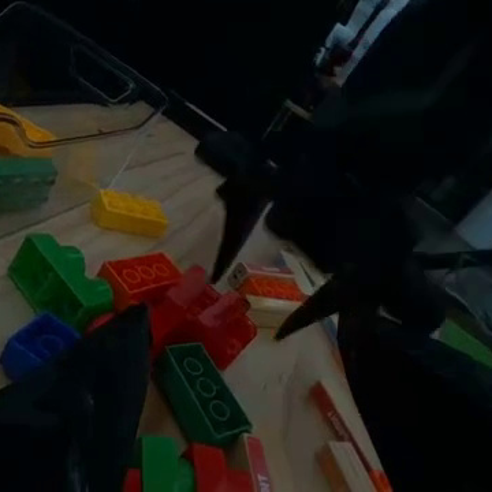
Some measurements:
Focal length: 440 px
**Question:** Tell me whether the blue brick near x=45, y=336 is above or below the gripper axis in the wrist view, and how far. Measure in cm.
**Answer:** down: 7.4

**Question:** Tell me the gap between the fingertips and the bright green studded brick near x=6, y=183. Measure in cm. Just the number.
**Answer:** 26.9

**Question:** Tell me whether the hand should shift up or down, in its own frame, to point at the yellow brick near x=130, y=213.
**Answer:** down

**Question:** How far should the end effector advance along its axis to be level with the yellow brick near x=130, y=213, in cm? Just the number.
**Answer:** 29.5

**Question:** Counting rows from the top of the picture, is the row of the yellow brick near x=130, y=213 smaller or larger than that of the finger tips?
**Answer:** smaller

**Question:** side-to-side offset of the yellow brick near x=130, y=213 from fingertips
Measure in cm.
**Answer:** left: 8.2

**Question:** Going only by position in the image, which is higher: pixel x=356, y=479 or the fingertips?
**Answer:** the fingertips

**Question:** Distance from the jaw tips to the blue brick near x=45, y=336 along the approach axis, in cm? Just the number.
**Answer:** 11.8

